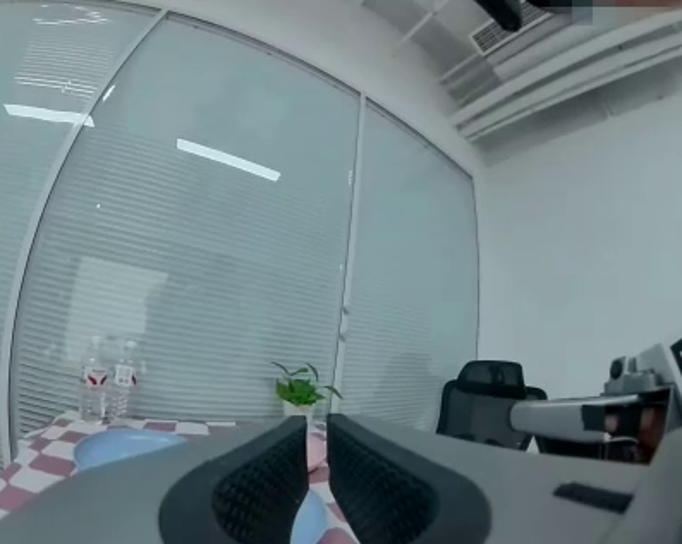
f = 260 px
1. Tell me if the back blue plate at (122, 447) is nearer to the camera than 30 inches. Yes or no?
Yes.
2. If you measured from the camera, would the surface at (397, 189) or the surface at (153, 146) be closer?
The surface at (153, 146).
3. Depth of the surface at (377, 124) from the viewer? I need it in inches.
52.8 inches.
4. how far away is the back blue plate at (122, 447) from the surface at (377, 124)
I need it in inches.
65.6 inches.
5. Is the surface at (141, 98) nearer to the point the photo was taken from than the surface at (97, 395)? Yes or no?
No.
